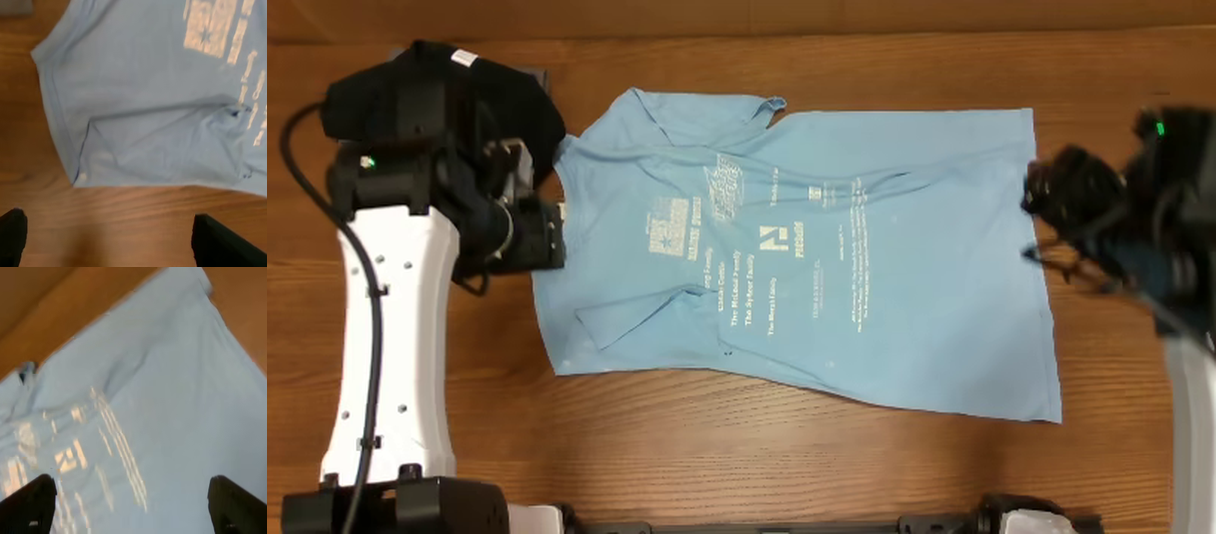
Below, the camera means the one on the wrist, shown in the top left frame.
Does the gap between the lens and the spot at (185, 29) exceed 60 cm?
no
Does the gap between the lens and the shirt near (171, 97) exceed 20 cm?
yes
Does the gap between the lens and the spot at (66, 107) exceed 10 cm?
yes
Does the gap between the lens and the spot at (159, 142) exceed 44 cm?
no
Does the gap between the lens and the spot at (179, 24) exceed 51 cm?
no
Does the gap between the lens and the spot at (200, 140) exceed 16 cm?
yes
